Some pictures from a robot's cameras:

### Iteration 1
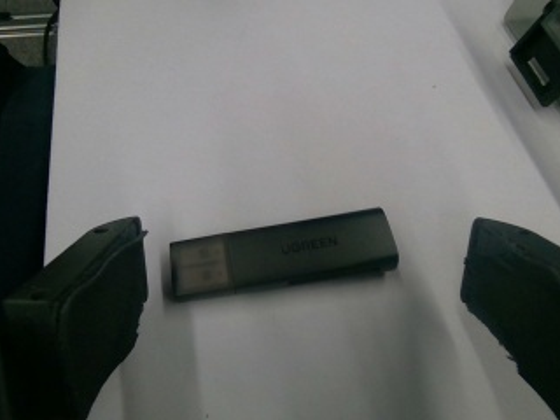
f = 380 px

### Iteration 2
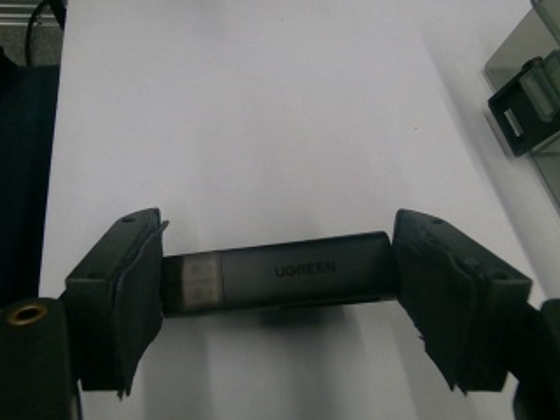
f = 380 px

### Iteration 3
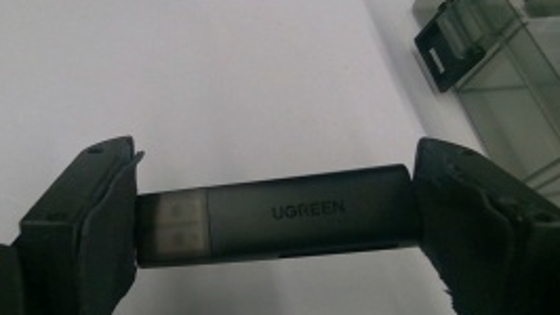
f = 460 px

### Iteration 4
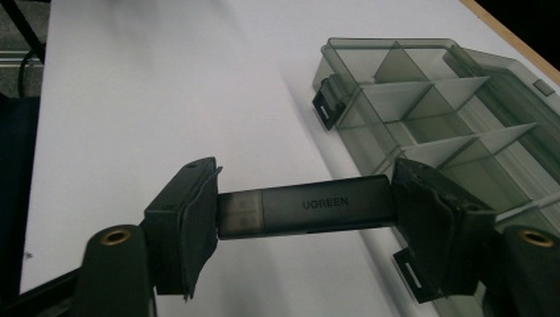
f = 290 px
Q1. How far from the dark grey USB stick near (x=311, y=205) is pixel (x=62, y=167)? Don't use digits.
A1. fourteen centimetres

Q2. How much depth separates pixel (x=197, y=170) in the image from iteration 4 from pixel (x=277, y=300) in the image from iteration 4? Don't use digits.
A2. six centimetres

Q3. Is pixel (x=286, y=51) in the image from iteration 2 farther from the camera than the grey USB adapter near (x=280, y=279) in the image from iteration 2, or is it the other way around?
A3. pixel (x=286, y=51) in the image from iteration 2

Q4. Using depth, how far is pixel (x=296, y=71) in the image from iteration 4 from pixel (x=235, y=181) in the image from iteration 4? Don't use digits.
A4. twelve centimetres

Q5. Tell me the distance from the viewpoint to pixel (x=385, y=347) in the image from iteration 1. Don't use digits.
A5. ten centimetres

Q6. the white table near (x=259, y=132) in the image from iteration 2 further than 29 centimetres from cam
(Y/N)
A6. N

